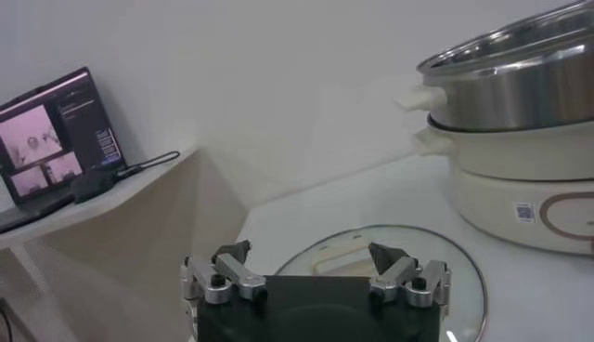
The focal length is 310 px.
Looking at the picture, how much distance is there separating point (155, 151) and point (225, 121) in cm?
21.1

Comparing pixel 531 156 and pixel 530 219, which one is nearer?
pixel 531 156

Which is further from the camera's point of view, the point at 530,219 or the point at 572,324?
the point at 530,219

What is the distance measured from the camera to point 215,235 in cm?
85.3

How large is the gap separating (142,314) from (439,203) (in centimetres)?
96.3

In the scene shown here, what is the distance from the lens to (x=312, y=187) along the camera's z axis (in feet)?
2.508

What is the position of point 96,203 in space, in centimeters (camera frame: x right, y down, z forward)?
(-31.6, 4.9, 47.2)

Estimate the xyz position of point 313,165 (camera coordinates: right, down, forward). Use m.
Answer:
(0.037, -0.016, 0.756)

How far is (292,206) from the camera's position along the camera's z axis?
698 millimetres

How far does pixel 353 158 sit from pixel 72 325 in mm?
1085

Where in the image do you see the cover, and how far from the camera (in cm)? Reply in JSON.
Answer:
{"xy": [466, 290], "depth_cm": 33.1}

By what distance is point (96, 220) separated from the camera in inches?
34.50

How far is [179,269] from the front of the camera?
0.903 meters

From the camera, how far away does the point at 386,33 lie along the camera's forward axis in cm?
64.1

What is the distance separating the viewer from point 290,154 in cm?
75.3

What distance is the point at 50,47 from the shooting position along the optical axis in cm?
73.3

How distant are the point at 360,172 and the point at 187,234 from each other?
511 mm

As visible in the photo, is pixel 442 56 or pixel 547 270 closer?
pixel 547 270
